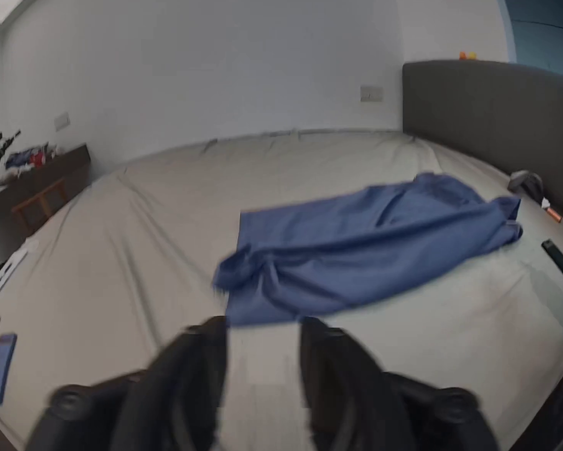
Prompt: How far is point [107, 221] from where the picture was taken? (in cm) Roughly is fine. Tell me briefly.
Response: In camera coordinates, point [107, 221] has a depth of 50 cm.

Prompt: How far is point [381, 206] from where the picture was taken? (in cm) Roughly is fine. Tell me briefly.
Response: In camera coordinates, point [381, 206] has a depth of 46 cm.

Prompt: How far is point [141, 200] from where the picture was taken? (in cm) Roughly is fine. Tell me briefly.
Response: In camera coordinates, point [141, 200] has a depth of 60 cm.

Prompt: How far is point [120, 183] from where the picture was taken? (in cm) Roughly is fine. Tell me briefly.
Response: In camera coordinates, point [120, 183] has a depth of 79 cm.

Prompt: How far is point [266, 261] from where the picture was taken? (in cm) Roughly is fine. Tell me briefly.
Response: In camera coordinates, point [266, 261] has a depth of 33 cm.

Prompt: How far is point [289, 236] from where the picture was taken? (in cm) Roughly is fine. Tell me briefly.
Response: In camera coordinates, point [289, 236] has a depth of 40 cm.

